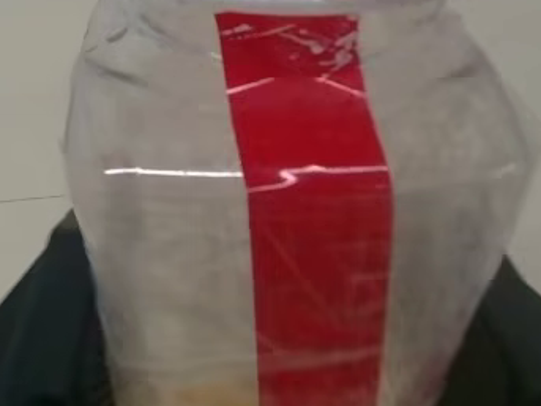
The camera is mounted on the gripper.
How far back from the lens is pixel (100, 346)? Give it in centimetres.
The range from the camera to pixel (100, 346) is 6 centimetres.
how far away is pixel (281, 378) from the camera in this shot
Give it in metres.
The distance from the camera to pixel (281, 378) is 0.06 metres.
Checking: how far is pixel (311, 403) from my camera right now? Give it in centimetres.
The estimated depth of pixel (311, 403) from the camera is 6 centimetres.
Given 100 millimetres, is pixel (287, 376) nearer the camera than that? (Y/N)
Y.
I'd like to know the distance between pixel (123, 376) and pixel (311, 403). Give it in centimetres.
Straight-line distance, pixel (123, 376) to pixel (311, 403): 2 centimetres.
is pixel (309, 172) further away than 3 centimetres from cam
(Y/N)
Y.
